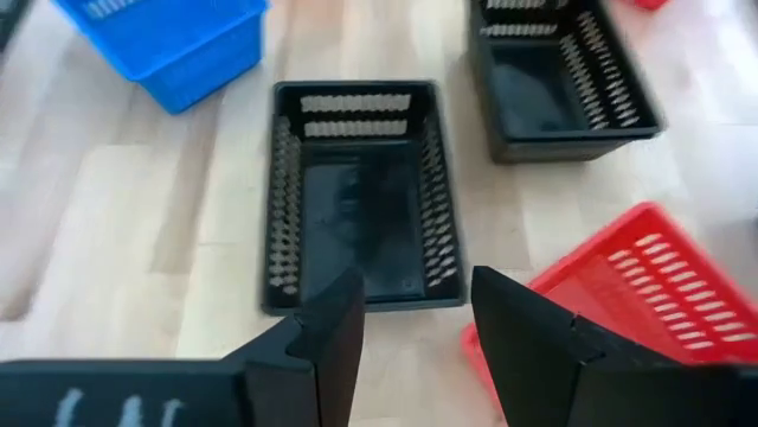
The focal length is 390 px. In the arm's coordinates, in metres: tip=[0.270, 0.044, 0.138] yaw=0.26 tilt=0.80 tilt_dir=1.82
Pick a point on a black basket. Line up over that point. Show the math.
Black basket: pixel (361, 215)
Going straight down, the gripper lands at: (396, 345)
Offset right in the picture ≈ -0.023 m
Offset up in the picture ≈ 0.088 m
Picture right, in the arm's axes = (cos(yaw), sin(yaw)) = (cos(0.26), sin(0.26)) = (0.966, 0.257)
Picture up, in the arm's axes = (-sin(yaw), cos(yaw)) = (-0.257, 0.966)
Move = offset right · picture right + offset up · picture up = -0.023 · (0.966, 0.257) + 0.088 · (-0.257, 0.966) = (-0.045, 0.079) m
Goal = tip + move = (0.270, 0.044) + (-0.045, 0.079) = (0.225, 0.123) m
Length of the move = √((-0.045)² + 0.079²) = 0.091 m
Lined up to begin with (within 0.02 m)? 0.091 ≥ 0.02, so no
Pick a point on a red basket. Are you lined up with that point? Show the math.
Red basket: pixel (637, 280)
Going straight down, the gripper lands at: (396, 345)
Offset right in the picture ≈ 0.162 m
Offset up in the picture ≈ 0.040 m
Picture right, in the arm's axes = (cos(yaw), sin(yaw)) = (cos(0.26), sin(0.26)) = (0.966, 0.257)
Picture up, in the arm's axes = (-sin(yaw), cos(yaw)) = (-0.257, 0.966)
Move = offset right · picture right + offset up · picture up = 0.162 · (0.966, 0.257) + 0.040 · (-0.257, 0.966) = (0.146, 0.080) m
Goal = tip + move = (0.270, 0.044) + (0.146, 0.080) = (0.416, 0.124) m
Length of the move = √(0.146² + 0.080²) = 0.166 m
Lined up (within 0.02 m)? 0.166 ≥ 0.02, so no
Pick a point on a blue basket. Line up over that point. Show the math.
Blue basket: pixel (187, 51)
Going straight down, the gripper lands at: (396, 345)
Offset right in the picture ≈ -0.140 m
Offset up in the picture ≈ 0.179 m
Picture right, in the arm's axes = (cos(yaw), sin(yaw)) = (cos(0.26), sin(0.26)) = (0.966, 0.257)
Picture up, in the arm's axes = (-sin(yaw), cos(yaw)) = (-0.257, 0.966)
Move = offset right · picture right + offset up · picture up = -0.140 · (0.966, 0.257) + 0.179 · (-0.257, 0.966) = (-0.181, 0.137) m
Goal = tip + move = (0.270, 0.044) + (-0.181, 0.137) = (0.089, 0.181) m
Length of the move = √((-0.181)² + 0.137²) = 0.227 m
Lined up to begin with (within 0.02 m)? 0.227 ≥ 0.02, so no
